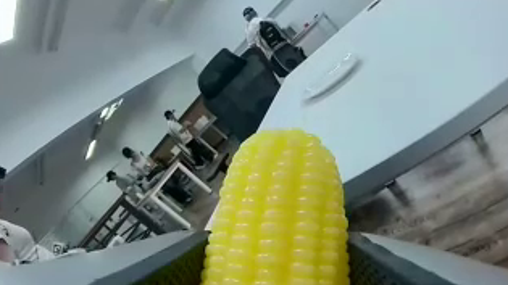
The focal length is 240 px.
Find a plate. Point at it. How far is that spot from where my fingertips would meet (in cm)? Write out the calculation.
Where the fingertips would meet: at (261, 228), depth: about 10.7 cm
Plate: at (347, 61), depth: about 45.8 cm
Forward = object depth - fingertip depth = 45.8 - 10.7 = 35.1 cm
Right of the fingertips: about 14.4 cm
Down from the fingertips: about -15.3 cm
Total distance = sqrt(forward^2 + right^2 + down^2) = sqrt(35.1^2 + 14.4^2 + (-15.3)^2) = 40.9 cm
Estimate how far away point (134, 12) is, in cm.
410.3
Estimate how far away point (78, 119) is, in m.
3.007
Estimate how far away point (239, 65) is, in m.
1.369
